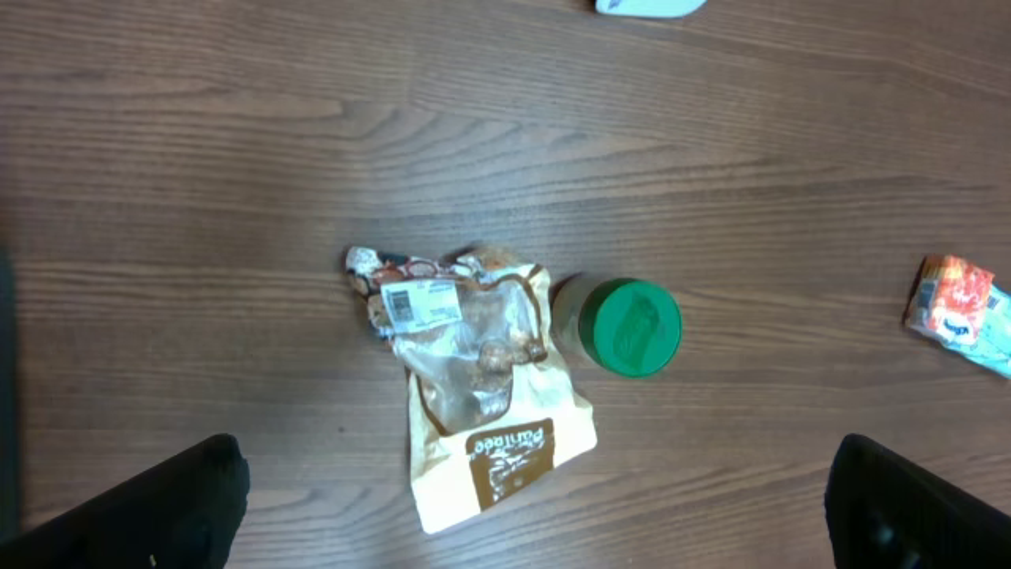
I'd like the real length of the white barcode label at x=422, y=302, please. ~48 mm
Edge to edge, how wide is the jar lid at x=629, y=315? ~69 mm
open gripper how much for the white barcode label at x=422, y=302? ~34 mm
